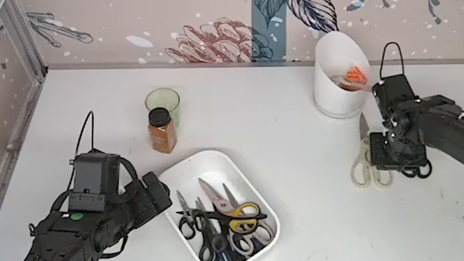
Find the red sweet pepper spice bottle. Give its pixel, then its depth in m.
(162, 130), 1.014 m
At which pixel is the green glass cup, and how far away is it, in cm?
(160, 98), 109.7 cm
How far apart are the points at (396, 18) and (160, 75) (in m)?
0.597
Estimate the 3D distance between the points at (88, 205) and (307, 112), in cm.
60.0
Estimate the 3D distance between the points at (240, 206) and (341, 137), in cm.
28.6
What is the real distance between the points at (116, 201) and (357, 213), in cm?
47.9
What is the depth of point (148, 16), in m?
1.188
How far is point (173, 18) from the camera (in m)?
1.193
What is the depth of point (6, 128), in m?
1.147
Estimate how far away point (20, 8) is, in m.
1.139
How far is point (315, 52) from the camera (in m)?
1.032
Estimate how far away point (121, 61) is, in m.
1.269
